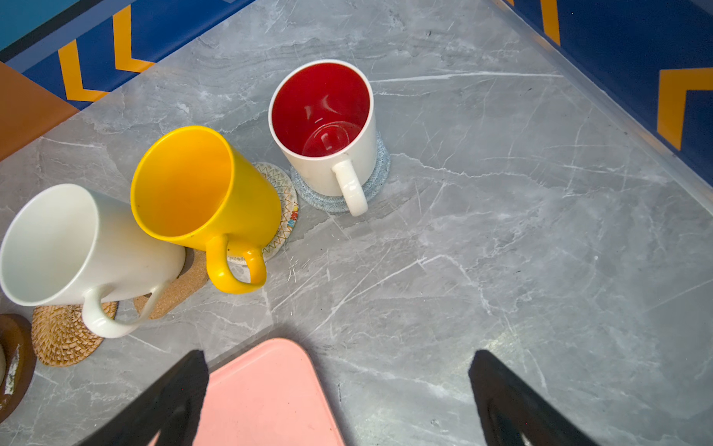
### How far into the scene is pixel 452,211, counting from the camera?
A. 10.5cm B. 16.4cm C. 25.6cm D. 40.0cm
C. 25.6cm

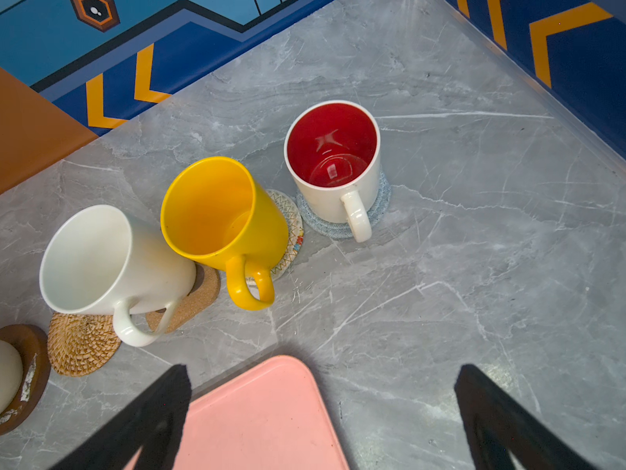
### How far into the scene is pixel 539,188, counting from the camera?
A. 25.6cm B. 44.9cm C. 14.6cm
A. 25.6cm

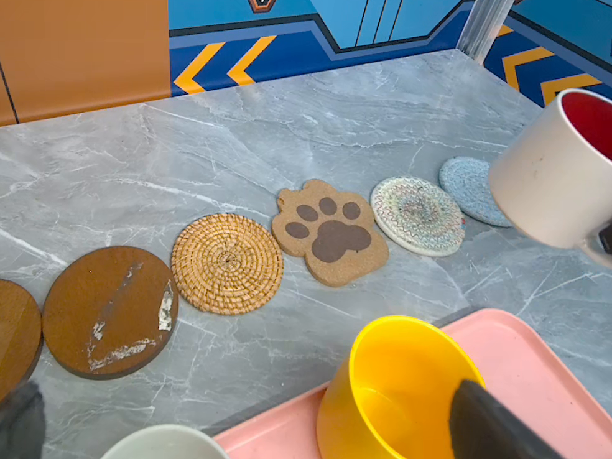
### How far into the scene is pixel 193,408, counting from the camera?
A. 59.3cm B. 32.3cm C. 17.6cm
B. 32.3cm

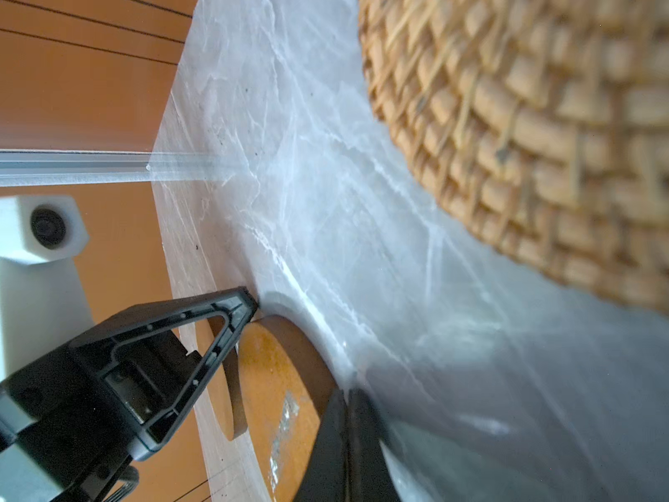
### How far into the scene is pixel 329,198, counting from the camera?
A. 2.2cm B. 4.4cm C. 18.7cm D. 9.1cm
D. 9.1cm

